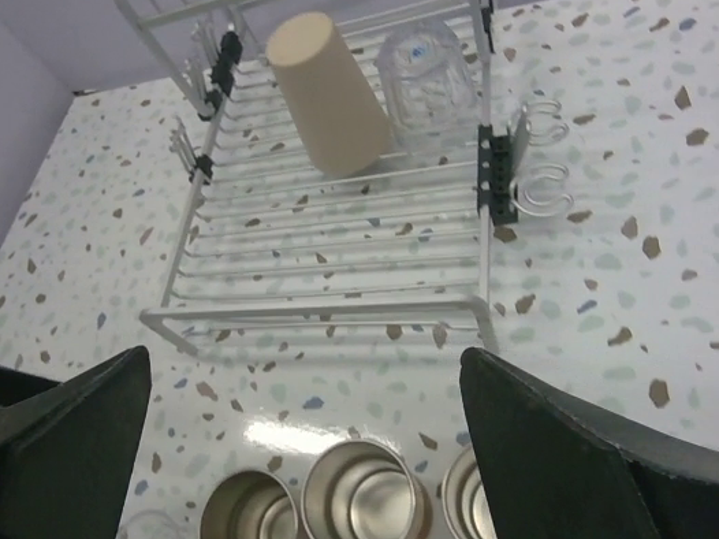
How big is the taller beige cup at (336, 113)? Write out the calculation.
Real size: about 14.6 cm
Endpoints: (289, 19), (363, 167)
Size in the image = sqrt((363 - 289)^2 + (167 - 19)^2) = 165 px
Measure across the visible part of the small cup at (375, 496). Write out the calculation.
Real size: about 8.0 cm
Endpoints: (304, 519), (419, 483)
Size in the image = sqrt((419 - 304)^2 + (519 - 483)^2) = 121 px
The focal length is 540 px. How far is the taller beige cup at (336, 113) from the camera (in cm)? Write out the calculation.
Depth = focal length * real size / size in the image = 540 * 14.6 / 165 = 47.8 cm
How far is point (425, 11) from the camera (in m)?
0.624
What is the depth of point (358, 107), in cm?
47.2
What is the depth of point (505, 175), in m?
0.440
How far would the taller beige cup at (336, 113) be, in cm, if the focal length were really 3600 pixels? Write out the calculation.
Depth = focal length * real size / size in the image = 3600 * 14.6 / 165 = 318.5 cm
